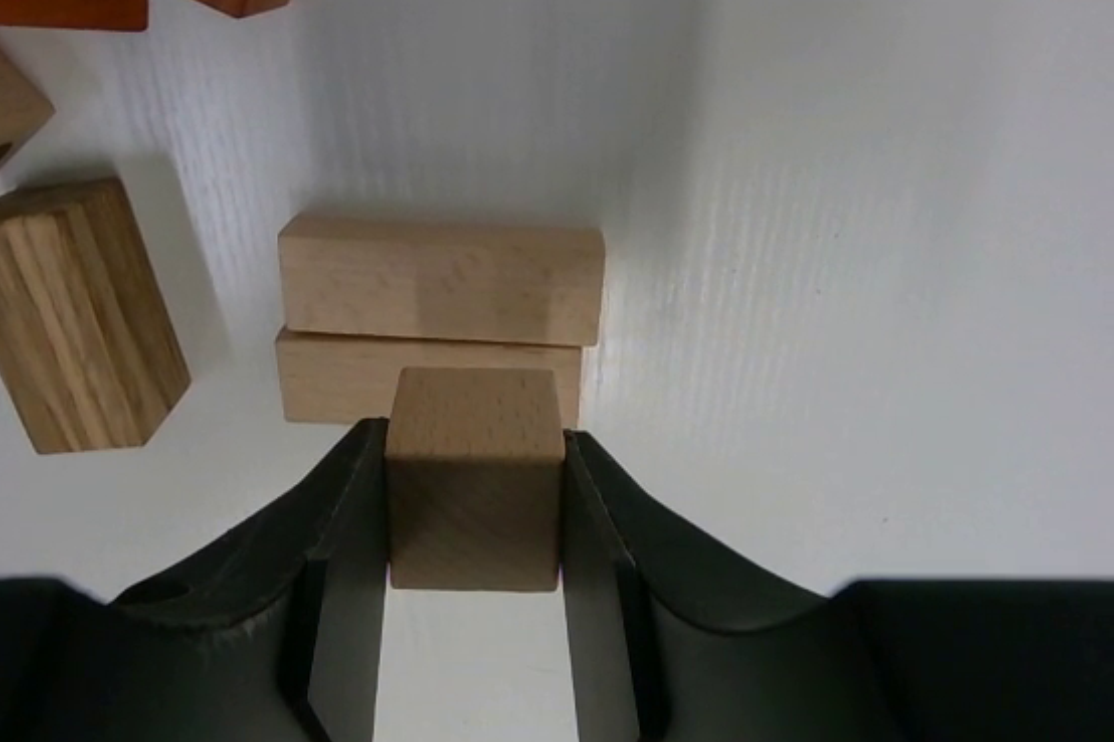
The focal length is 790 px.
<question>Does the grainy tan block at (x=433, y=282) fit in 5 cm of space side to side? Reply YES or NO.</question>
<answer>YES</answer>
<question>length the grainy tan block at (x=433, y=282) please</question>
<answer>7.4 cm</answer>
